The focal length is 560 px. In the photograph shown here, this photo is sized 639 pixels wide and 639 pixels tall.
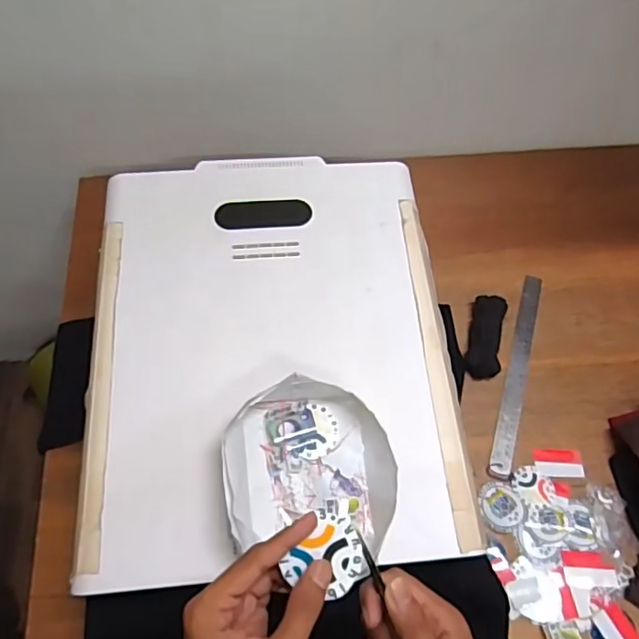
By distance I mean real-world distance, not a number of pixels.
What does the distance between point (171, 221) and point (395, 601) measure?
52.6 centimetres

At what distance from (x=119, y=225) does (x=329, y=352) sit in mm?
316

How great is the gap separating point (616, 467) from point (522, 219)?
0.428 m

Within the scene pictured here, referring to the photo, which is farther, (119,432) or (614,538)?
(614,538)

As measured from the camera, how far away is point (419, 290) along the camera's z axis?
67.9cm

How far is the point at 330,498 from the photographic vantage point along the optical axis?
0.562 meters

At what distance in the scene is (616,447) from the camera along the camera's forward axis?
767 mm

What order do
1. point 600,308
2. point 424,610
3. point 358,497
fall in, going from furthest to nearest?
point 600,308 → point 358,497 → point 424,610

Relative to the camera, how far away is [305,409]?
0.594 meters

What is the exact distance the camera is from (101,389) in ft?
2.015

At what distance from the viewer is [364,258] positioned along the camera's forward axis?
691mm

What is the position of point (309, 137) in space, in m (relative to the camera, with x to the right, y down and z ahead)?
(-0.016, -0.302, 0.933)

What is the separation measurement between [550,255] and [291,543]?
0.741m

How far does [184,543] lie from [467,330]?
50.5 cm

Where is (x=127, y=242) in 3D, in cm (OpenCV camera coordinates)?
(-23.9, -9.5, 69.9)

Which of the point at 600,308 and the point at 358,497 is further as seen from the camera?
the point at 600,308

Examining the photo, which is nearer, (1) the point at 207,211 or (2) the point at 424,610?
(2) the point at 424,610

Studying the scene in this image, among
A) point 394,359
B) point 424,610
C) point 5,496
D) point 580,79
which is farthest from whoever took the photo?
point 5,496

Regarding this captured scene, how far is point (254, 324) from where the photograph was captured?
661mm

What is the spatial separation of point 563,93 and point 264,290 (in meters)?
0.843

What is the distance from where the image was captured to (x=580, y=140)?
117.9 centimetres

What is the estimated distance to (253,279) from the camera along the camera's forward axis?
2.251 ft

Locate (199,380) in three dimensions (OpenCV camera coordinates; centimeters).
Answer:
(-13.4, 6.8, 63.0)
